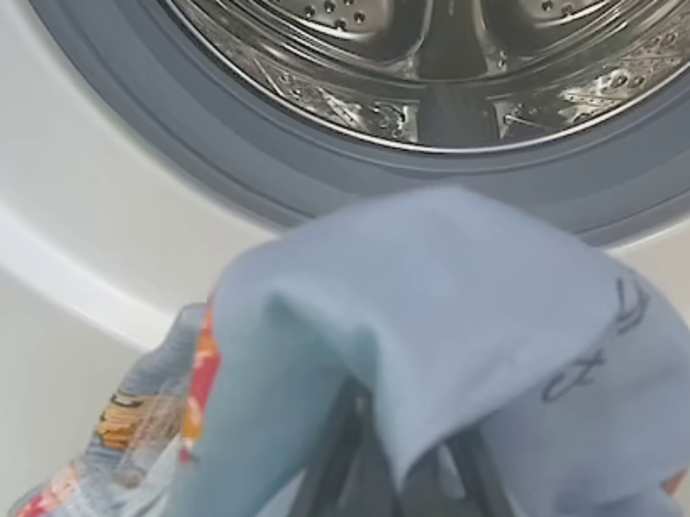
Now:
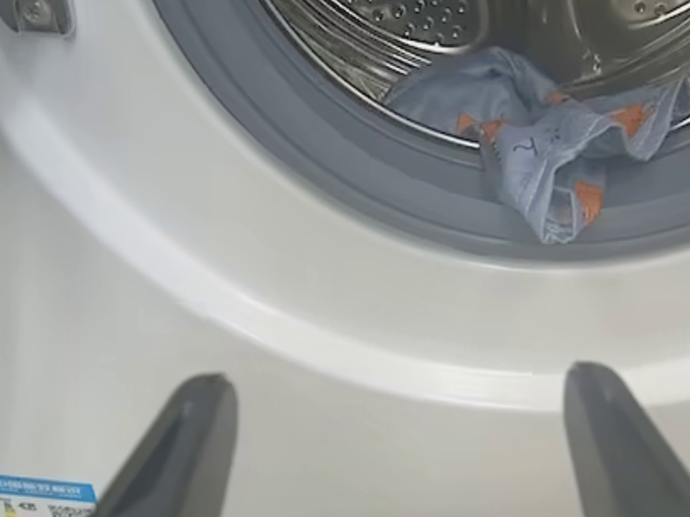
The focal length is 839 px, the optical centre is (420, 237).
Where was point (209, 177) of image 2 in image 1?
[70, 159]
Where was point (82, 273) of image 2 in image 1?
out of view
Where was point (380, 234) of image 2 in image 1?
[258, 229]
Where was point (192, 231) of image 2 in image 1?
[51, 217]
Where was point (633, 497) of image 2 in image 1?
moved
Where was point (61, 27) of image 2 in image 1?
out of view
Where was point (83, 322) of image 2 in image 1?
out of view
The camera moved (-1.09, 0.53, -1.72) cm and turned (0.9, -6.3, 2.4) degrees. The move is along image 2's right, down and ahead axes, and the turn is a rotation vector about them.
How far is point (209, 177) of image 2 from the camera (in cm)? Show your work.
Match in image 1: (70, 159)
Lens distortion: small
Without the rotation = (70, 159) rotated by (-0.9, 6.3, -2.4) degrees = (172, 187)
Parallax in x = 172 − 209 = -37 px
Pixels from centre = 172 − 420 = -248 px
Depth = (focal length × move right − pixels from centre × move ahead) / parallax = (839 × (-1.09) − (-248) × (-1.72)) / (-37) = (-914.51 − 426.56) / (-37) = -1341.07 / (-37) = 36.2 cm
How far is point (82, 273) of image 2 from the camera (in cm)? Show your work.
Match in image 1: out of view, so can't triangulate
Depth by eye ≈ 36.5 cm
